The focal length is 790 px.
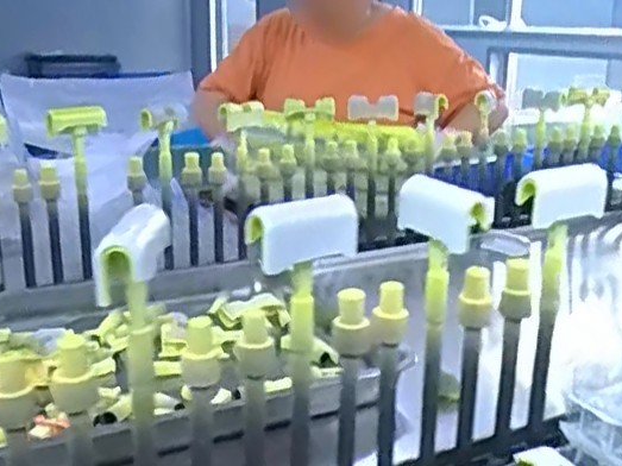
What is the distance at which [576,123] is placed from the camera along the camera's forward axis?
1465 mm

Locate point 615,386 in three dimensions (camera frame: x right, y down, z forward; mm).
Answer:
(253, 128, 663)

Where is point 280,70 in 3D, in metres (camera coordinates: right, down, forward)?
(-0.070, -0.365, 1.785)

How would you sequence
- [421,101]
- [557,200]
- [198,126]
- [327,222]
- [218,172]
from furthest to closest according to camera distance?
[198,126] → [421,101] → [218,172] → [557,200] → [327,222]

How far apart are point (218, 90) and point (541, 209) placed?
123.2cm

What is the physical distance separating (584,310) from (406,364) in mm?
698

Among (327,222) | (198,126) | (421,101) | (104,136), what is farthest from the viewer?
(198,126)

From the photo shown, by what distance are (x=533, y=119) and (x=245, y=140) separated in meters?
0.539

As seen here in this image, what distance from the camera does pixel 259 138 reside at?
46.88 inches

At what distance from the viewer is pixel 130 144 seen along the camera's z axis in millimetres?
1514

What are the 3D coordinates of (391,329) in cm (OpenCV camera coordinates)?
(5.9, 7.0, 57.7)

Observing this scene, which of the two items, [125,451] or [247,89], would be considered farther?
[247,89]

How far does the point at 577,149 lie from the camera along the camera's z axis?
150.9 centimetres

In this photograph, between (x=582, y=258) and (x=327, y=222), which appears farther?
(x=582, y=258)

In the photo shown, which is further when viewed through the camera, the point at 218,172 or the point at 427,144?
the point at 427,144

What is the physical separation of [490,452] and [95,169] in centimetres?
104.0

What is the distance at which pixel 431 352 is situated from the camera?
622 mm

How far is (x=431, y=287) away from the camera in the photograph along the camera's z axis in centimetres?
58.9

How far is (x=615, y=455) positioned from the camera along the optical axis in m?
0.634

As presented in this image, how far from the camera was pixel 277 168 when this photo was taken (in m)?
1.216

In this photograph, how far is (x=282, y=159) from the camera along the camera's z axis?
1218 millimetres

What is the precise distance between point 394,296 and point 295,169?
0.685m

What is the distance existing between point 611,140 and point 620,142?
25 millimetres
